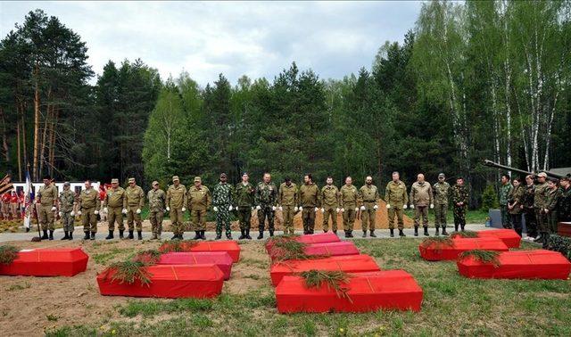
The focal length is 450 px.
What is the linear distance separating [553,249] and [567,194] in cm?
211

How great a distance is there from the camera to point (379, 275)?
20.7 ft

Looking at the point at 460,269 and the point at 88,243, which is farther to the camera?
the point at 88,243

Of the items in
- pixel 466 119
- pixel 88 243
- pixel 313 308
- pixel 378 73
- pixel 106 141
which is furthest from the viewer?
pixel 106 141

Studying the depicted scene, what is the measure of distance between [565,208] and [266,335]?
9335mm

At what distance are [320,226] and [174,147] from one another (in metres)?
14.4

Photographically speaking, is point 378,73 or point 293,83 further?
point 378,73

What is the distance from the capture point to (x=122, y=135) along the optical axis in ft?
152

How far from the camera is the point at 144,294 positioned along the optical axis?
6.95 meters

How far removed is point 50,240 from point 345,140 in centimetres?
2195

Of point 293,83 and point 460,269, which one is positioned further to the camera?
point 293,83

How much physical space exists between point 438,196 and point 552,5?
695 inches

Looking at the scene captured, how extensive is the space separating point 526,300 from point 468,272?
4.69 feet

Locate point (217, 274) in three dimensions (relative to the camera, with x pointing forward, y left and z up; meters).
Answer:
(6.96, 1.07, -1.65)

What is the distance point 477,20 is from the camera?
28.1m

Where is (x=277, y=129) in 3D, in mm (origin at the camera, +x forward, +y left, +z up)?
(27844, 530, 2427)

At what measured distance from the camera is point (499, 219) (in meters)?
16.1

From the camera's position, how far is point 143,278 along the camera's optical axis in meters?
6.85

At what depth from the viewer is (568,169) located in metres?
22.0

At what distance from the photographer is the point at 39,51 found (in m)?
31.3

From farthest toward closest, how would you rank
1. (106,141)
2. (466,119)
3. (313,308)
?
1. (106,141)
2. (466,119)
3. (313,308)

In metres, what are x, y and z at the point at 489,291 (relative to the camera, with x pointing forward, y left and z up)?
(7.11, -3.26, -1.96)

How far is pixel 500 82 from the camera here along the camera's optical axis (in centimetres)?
2688
